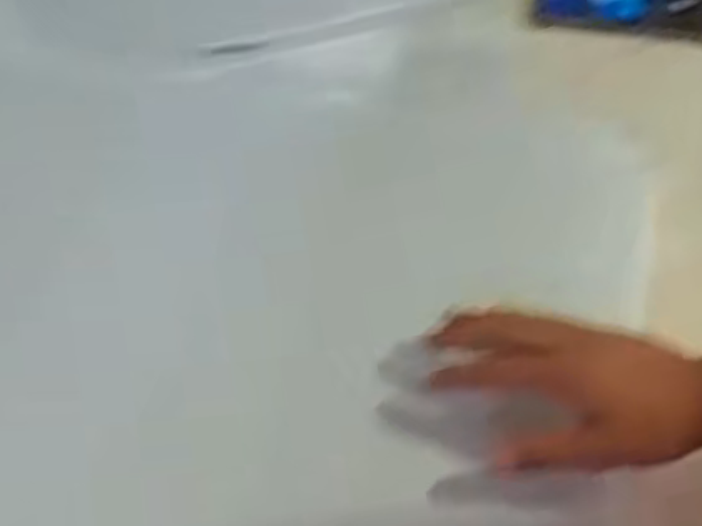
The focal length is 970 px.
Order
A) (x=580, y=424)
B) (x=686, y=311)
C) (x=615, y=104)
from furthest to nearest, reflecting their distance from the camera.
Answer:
1. (x=615, y=104)
2. (x=686, y=311)
3. (x=580, y=424)

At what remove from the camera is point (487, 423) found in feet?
1.75

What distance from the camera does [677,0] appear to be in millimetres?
837

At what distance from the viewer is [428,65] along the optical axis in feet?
2.67

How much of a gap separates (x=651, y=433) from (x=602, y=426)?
0.03m

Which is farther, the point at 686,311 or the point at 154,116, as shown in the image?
the point at 154,116

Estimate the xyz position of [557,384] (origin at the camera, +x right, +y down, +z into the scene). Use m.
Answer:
(0.114, 0.067, 0.531)

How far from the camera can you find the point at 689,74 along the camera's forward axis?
0.81 m

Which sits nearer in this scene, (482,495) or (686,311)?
(482,495)

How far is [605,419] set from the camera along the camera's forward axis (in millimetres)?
515

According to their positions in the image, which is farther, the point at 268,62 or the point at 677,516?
the point at 268,62

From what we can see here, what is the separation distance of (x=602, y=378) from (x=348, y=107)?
36.4cm

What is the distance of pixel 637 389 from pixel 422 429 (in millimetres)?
129

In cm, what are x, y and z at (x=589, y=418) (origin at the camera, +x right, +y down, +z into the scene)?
(12.9, 8.4, 51.7)

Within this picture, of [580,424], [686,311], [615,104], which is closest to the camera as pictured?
[580,424]

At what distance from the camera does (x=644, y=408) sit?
1.680ft

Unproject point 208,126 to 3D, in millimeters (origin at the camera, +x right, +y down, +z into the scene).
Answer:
(-117, -112, 804)

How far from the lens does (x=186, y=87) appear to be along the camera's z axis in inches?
32.09

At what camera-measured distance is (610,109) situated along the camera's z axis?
80.7 cm

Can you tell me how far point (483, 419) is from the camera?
0.54m

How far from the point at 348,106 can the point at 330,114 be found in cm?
1.7

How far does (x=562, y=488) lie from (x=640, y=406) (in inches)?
2.80

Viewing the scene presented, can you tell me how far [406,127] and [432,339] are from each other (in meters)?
0.27
